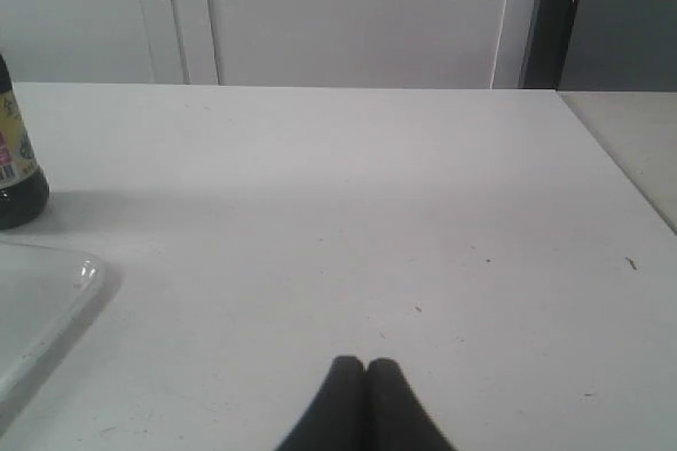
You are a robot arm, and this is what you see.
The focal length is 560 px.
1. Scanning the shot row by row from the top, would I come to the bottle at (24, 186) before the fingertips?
yes
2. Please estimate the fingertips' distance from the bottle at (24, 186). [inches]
16.1 inches
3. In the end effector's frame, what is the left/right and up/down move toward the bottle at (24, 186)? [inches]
left: 9.9 inches; down: 1.3 inches
